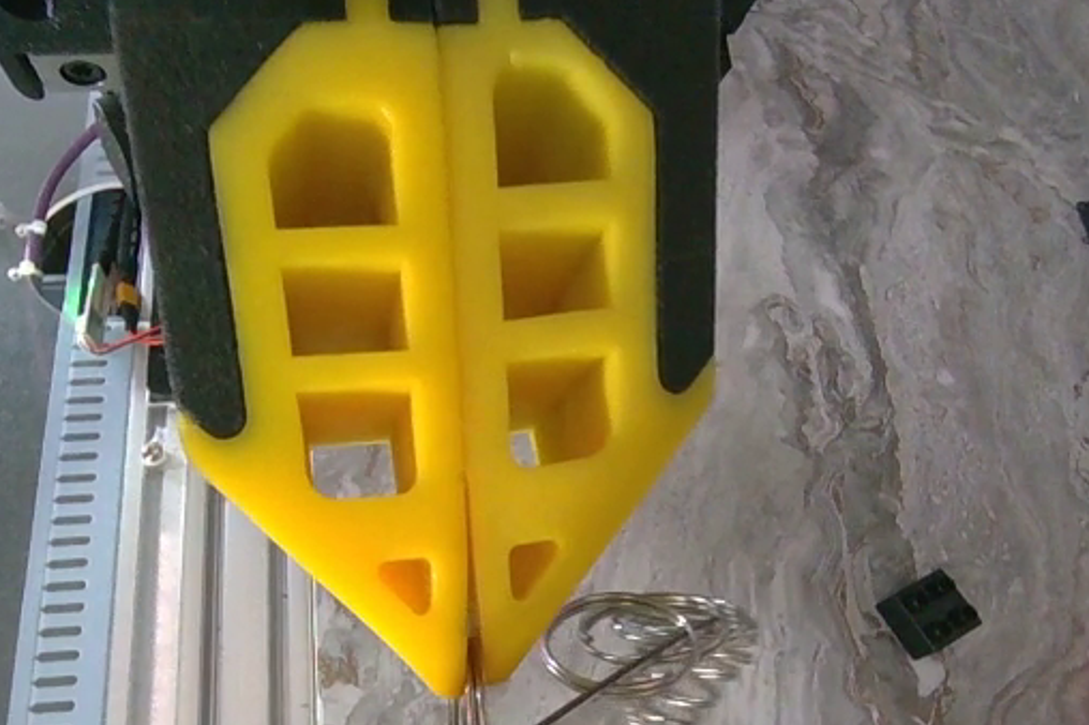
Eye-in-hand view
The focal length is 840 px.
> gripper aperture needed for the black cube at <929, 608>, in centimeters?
3.7 centimeters
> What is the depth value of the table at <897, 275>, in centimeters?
51.4 centimeters
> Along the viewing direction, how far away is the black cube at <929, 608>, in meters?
0.398 meters
